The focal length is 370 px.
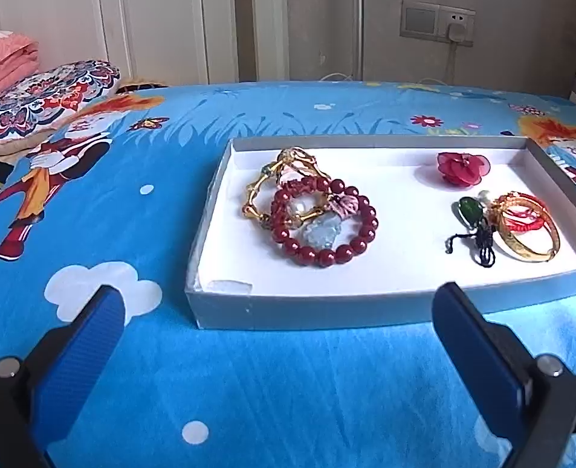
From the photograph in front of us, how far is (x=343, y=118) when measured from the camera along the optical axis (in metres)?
0.406

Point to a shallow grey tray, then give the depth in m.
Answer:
(310,310), 0.183 m

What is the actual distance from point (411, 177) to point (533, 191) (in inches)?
4.62

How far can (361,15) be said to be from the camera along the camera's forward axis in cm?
64.4

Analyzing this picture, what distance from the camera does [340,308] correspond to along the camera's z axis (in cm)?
18.2

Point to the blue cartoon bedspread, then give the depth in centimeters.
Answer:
(280,421), 15.9 centimeters

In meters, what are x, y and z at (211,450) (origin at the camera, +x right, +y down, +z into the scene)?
(-0.033, 0.100, 0.148)

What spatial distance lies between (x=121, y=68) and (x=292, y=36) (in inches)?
19.01

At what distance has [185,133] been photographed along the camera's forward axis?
1.253 feet

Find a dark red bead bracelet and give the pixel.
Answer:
(324,223)

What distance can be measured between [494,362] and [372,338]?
0.409 feet

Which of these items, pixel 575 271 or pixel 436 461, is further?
pixel 575 271

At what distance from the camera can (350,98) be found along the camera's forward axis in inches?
17.71

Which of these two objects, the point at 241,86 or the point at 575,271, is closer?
the point at 575,271

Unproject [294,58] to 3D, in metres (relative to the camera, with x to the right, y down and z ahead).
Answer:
(0.016, -0.413, 0.811)

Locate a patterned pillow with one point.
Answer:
(45, 101)

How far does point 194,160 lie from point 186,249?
12.3 cm

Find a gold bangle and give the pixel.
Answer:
(274,171)

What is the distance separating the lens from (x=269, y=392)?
171 millimetres

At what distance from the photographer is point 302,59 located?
2.657 ft

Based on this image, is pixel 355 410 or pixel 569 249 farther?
pixel 569 249

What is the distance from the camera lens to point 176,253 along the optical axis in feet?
0.805
